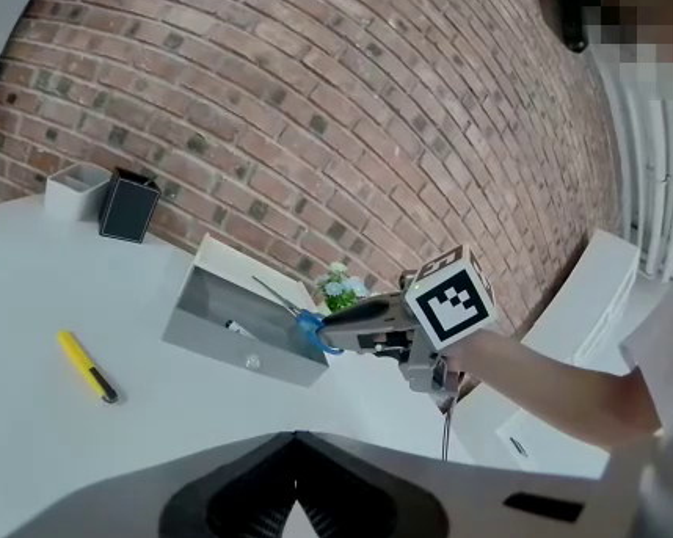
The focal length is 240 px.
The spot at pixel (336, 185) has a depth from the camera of 0.573 m.
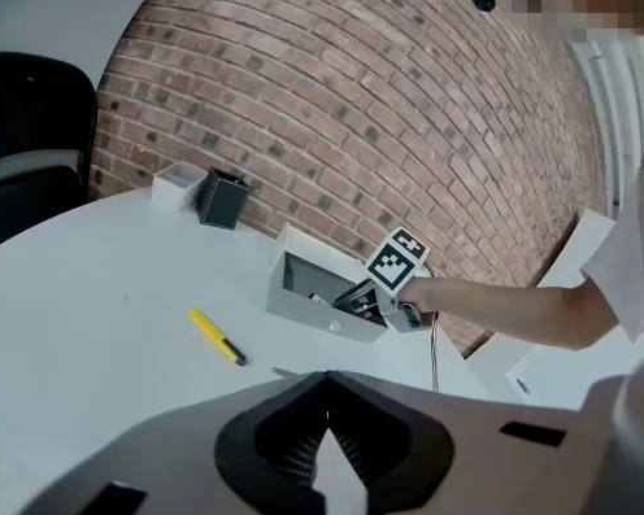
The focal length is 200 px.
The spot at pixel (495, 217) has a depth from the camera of 0.655 m.
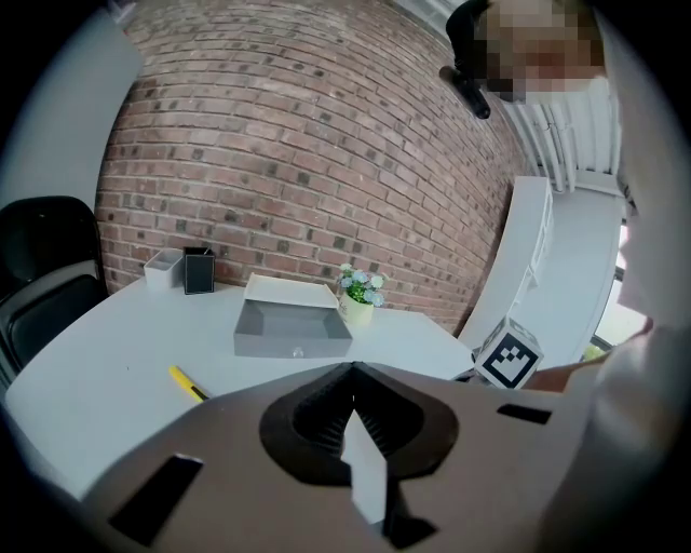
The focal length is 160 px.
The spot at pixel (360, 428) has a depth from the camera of 0.203 m.
